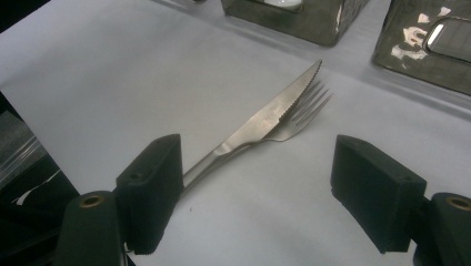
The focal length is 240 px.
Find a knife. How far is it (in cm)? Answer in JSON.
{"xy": [263, 121], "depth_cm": 20.7}
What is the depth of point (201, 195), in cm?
20.1
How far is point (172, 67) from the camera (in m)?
0.283
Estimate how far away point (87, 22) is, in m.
0.371
